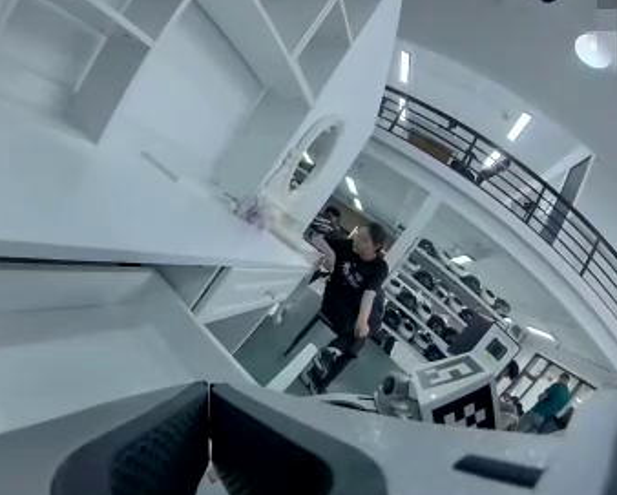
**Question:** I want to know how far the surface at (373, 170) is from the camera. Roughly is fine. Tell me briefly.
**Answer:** Looks like 4829 millimeters.

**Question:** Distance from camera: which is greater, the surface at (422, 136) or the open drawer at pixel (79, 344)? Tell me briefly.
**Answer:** The surface at (422, 136), by depth.

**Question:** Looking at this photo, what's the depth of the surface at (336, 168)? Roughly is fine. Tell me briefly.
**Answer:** I'd say 2594 millimeters.

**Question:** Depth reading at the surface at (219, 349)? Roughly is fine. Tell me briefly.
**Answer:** Somewhere near 402 millimeters.

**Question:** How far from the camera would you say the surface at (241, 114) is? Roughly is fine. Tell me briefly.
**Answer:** Depth: 1079 millimeters.

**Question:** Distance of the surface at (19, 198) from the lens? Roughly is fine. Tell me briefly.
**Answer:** Somewhere near 144 millimeters.

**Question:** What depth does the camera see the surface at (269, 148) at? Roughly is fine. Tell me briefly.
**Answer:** Looks like 1095 millimeters.

